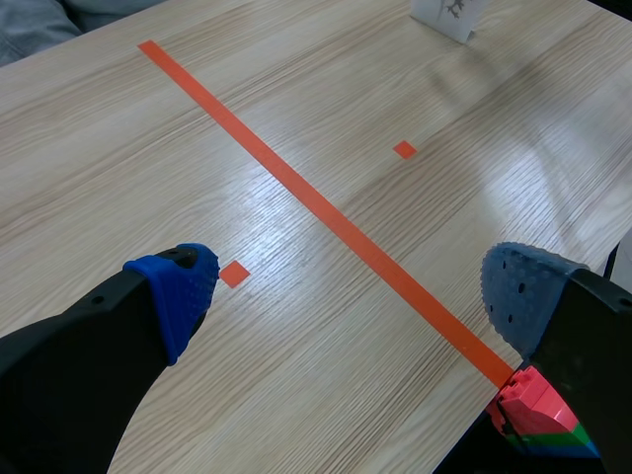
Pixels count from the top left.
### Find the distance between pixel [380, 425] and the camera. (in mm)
Around 277 millimetres.

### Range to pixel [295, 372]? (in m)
Somewhere near 0.292 metres.

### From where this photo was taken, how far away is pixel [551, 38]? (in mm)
Pixel [551, 38] sits about 507 millimetres away.

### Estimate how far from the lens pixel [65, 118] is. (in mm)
Maybe 407 millimetres.

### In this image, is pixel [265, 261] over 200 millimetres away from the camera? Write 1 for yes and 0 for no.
1

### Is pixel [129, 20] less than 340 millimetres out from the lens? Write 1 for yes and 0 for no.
0

